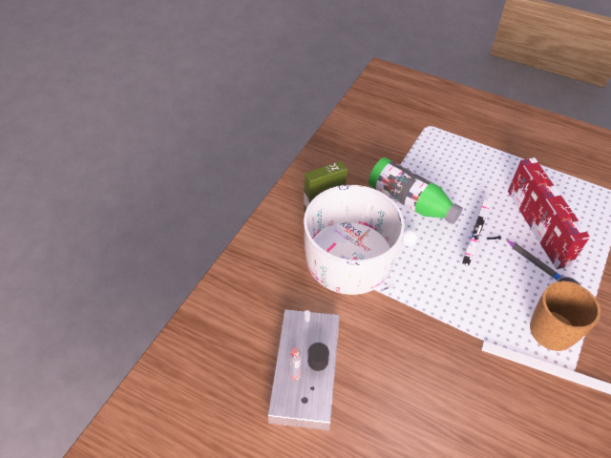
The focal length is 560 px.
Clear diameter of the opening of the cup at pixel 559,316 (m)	0.063m
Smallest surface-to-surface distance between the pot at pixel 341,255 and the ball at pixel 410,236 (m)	0.015m
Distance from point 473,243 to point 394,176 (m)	0.156m
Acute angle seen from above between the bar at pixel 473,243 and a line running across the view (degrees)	65°
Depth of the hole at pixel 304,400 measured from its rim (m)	0.014m
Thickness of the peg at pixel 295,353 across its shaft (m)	0.012m
